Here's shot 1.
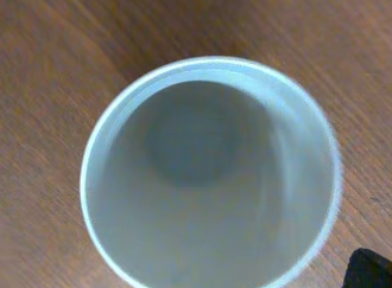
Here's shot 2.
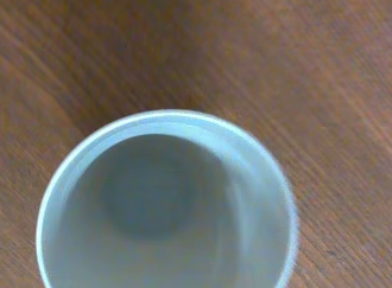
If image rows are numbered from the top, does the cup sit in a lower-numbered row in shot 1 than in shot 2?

yes

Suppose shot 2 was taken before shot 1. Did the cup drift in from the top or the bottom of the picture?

the bottom

